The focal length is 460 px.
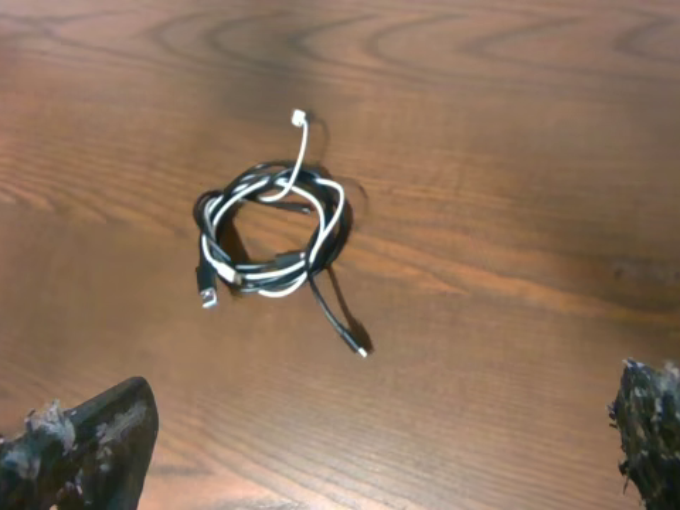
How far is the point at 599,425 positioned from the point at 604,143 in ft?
0.73

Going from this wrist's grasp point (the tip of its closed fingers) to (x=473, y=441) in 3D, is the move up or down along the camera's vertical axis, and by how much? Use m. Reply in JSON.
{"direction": "down", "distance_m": 0.097}

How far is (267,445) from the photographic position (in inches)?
14.20

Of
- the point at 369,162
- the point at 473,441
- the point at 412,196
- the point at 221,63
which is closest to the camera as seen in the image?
the point at 473,441

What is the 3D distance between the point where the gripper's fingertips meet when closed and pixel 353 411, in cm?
26.9

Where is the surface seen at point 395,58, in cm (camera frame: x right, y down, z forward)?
(5.7, -19.8, 45.9)

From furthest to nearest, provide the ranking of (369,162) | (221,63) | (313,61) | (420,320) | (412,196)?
(221,63) → (313,61) → (369,162) → (412,196) → (420,320)

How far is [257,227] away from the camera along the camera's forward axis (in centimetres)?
43.5

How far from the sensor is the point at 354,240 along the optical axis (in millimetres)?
400

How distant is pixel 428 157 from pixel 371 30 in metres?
0.17

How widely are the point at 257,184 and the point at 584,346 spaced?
30.4 cm

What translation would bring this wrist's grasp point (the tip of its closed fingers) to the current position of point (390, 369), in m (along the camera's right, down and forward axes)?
(0.032, 0.053, 0.258)

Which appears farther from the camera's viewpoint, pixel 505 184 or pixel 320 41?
pixel 320 41

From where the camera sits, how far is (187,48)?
0.55 m

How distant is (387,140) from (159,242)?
242mm

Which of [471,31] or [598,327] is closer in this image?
[598,327]

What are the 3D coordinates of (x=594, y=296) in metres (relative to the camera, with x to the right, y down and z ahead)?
(0.188, 0.031, 0.326)

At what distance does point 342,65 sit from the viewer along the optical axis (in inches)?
18.75

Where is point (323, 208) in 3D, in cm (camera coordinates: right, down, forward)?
(-1.3, -4.0, 40.0)

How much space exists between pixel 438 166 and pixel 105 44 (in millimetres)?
472

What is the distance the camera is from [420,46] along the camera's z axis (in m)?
0.46

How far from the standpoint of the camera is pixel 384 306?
14.63 inches

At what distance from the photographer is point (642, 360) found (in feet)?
0.99

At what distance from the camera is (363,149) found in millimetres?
431

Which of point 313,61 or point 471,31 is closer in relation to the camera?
point 471,31

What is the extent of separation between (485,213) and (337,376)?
179 mm

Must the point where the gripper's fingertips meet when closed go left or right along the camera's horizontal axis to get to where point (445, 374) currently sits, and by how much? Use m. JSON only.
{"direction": "right", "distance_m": 0.072}
